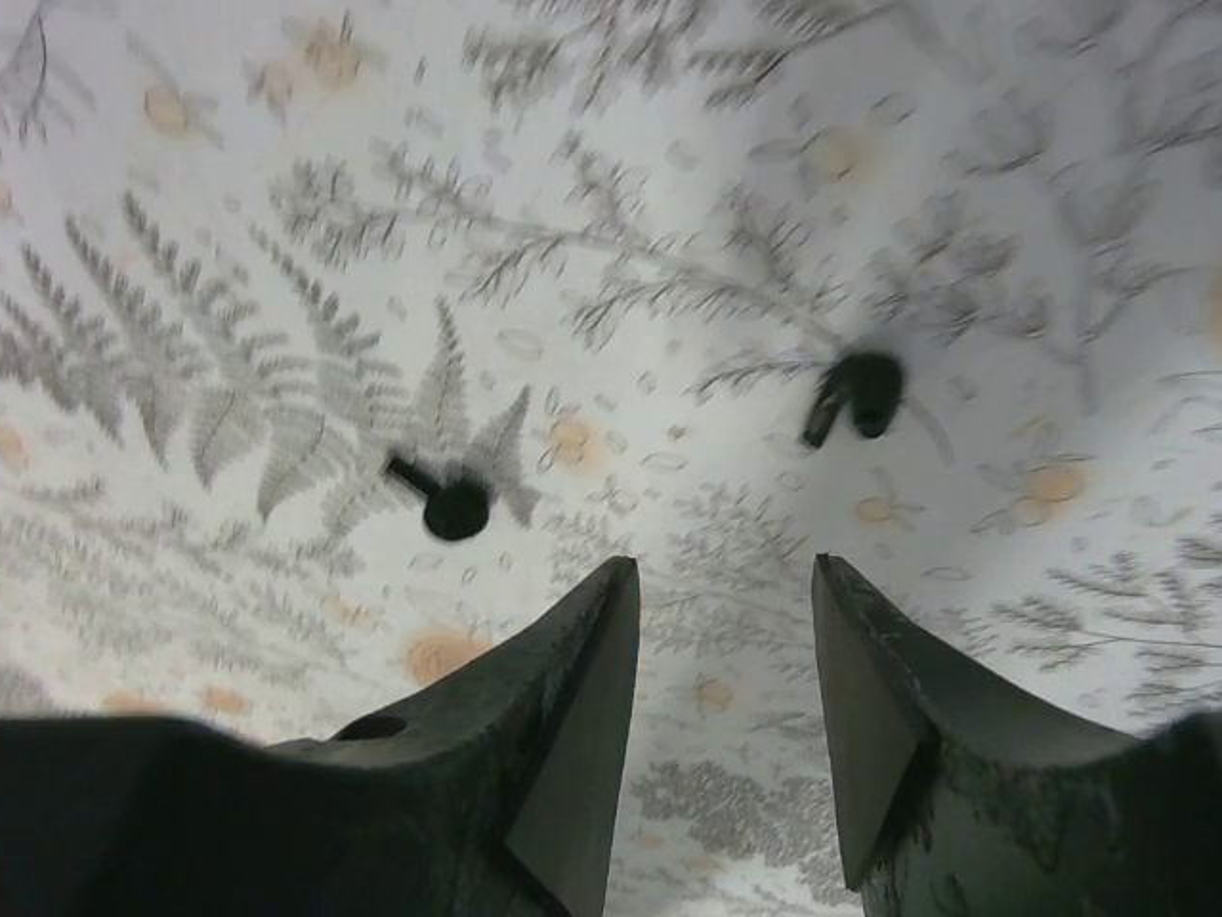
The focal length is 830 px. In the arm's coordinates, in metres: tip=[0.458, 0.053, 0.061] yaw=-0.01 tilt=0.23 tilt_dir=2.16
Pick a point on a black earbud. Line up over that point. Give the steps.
Black earbud: pixel (865, 381)
Spot straight below the gripper: (758, 398)
Gap right in the image ≈ 0.024 m
Gap up in the image ≈ 0.009 m
Image right, in the arm's axes = (cos(yaw), sin(yaw)) = (cos(-0.01), sin(-0.01)) = (1.000, -0.010)
Image up, in the arm's axes = (-sin(yaw), cos(yaw)) = (0.010, 1.000)
Move = gap right × image right + gap up × image up = 0.024 × (1.000, -0.010) + 0.009 × (0.010, 1.000) = (0.024, 0.009) m
Goal = tip + move = (0.458, 0.053) + (0.024, 0.009) = (0.482, 0.062) m
Distance to move = √(0.024² + 0.009²) = 0.026 m
Lined up already (within 0.02 m)? 0.026 ≥ 0.02, so no
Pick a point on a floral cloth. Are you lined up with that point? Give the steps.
Floral cloth: pixel (505, 237)
Spot straight below the gripper: (758, 398)
Gap right in the image ≈ -0.054 m
Gap up in the image ≈ 0.037 m
Image right, in the arm's axes = (cos(yaw), sin(yaw)) = (cos(-0.01), sin(-0.01)) = (1.000, -0.010)
Image up, in the arm's axes = (-sin(yaw), cos(yaw)) = (0.010, 1.000)
Move = gap right × image right + gap up × image up = -0.054 × (1.000, -0.010) + 0.037 × (0.010, 1.000) = (-0.054, 0.038) m
Goal = tip + move = (0.458, 0.053) + (-0.054, 0.038) = (0.404, 0.091) m
Distance to move = √((-0.054)² + 0.038²) = 0.066 m
Lined up (within 0.02 m)? 0.066 ≥ 0.02, so no
